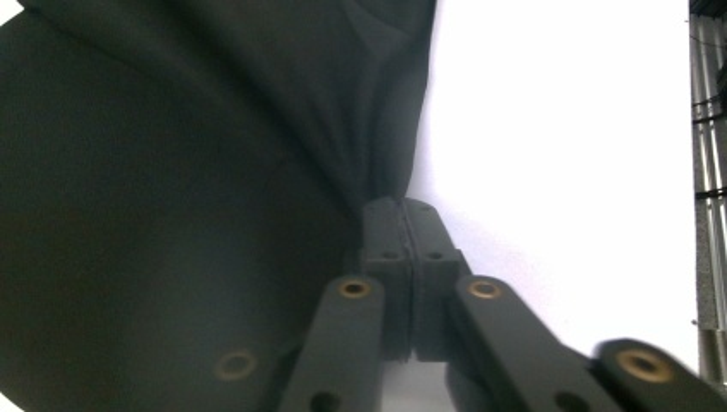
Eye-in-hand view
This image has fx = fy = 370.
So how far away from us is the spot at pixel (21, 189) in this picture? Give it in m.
0.141 metres

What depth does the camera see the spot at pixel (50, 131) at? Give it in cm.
15.3 centimetres

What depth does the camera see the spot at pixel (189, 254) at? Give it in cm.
13.3 centimetres

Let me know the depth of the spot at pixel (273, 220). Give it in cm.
14.2 centimetres

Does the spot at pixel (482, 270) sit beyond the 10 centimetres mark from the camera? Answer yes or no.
Yes

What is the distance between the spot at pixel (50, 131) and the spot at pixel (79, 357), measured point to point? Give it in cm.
9.6 centimetres

